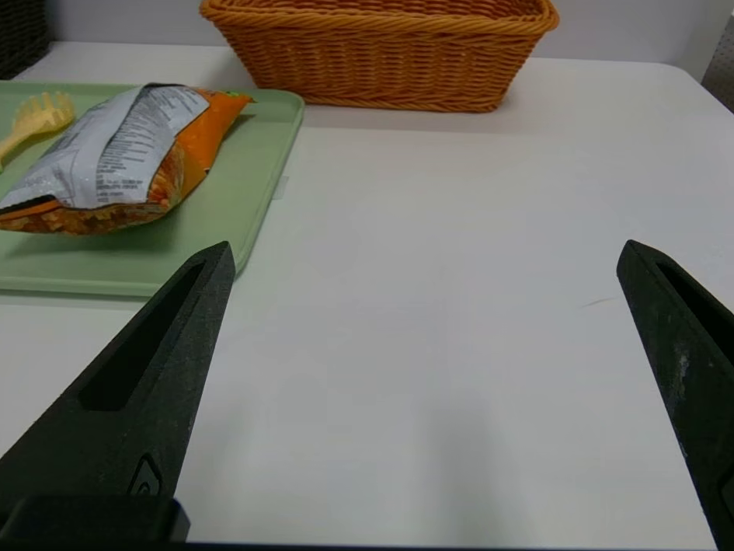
(1) Need depth of the surface at <179, 178> from the camera. Reply in plain English.
Solution: Roughly 31.3 centimetres.
(2) Give me the range from the camera to the surface at <471, 430>. Reply in plain English.
Solution: It's 21.6 centimetres away.
(3) Tell me the distance from the camera to the snack bag at <112, 155>. Reply in plain English.
Solution: 27.9 centimetres or so.
